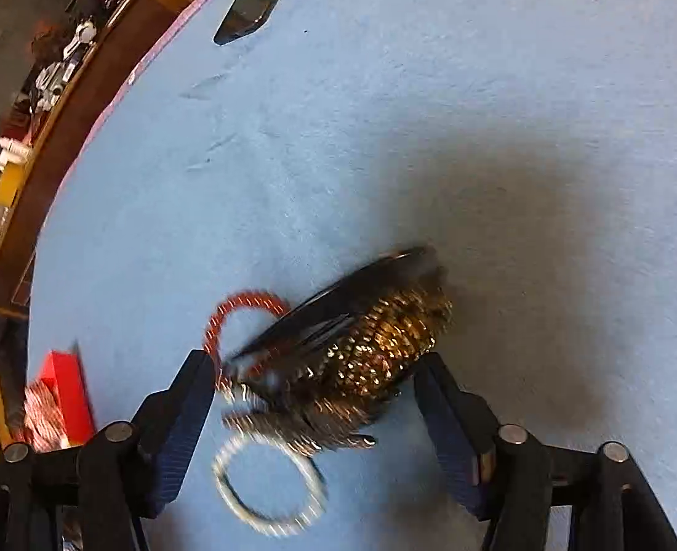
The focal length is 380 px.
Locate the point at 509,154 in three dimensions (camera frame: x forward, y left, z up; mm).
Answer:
(133, -68, 47)

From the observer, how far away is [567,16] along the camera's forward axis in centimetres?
12.4

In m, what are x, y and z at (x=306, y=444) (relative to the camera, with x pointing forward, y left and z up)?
(0.118, 0.010, -0.057)

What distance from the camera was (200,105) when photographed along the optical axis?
29.4cm

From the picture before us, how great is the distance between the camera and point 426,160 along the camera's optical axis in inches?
6.07

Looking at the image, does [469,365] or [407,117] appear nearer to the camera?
[469,365]

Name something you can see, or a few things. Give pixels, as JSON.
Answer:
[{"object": "red bracelet", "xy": [246, 320]}]

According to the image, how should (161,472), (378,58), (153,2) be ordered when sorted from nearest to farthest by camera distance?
(161,472) < (378,58) < (153,2)

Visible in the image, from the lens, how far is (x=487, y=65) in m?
0.146

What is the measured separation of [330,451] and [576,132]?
16.1cm

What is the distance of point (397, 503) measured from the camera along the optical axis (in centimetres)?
12.3

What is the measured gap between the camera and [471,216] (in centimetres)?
13.8

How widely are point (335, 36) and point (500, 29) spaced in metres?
0.114

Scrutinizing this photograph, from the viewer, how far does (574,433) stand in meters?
0.097

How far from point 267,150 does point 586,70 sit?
7.13 inches

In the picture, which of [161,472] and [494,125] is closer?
[161,472]

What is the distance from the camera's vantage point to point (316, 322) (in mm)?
127

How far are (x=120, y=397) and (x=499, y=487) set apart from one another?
0.280m
